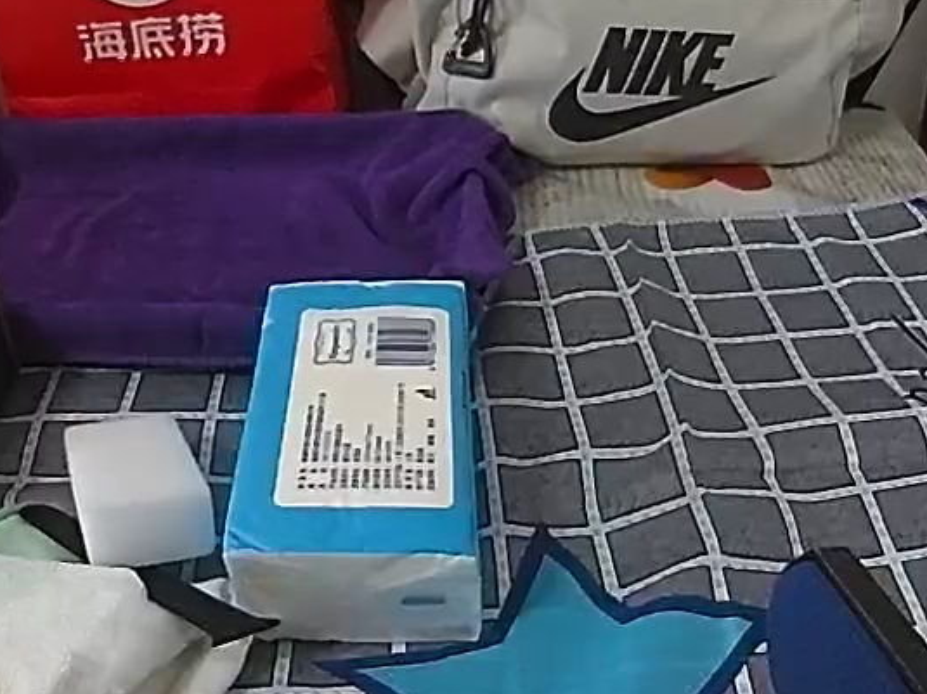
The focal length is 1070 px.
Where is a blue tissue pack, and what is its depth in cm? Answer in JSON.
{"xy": [357, 459], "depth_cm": 38.9}
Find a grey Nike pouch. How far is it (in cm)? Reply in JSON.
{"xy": [607, 21], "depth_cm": 62.1}
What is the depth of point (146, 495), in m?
0.394
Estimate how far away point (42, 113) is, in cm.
70.8
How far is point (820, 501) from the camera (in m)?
0.413
